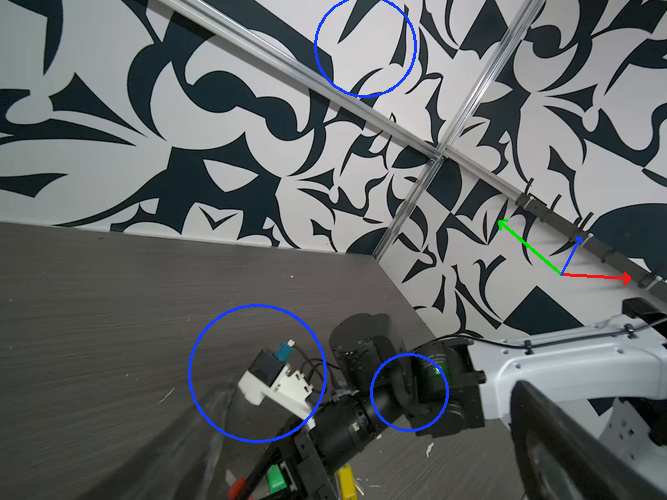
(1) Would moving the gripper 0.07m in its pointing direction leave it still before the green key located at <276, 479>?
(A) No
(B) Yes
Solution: B
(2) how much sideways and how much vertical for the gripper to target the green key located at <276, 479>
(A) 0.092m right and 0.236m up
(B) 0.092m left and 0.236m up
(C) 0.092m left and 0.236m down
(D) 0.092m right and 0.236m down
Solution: C
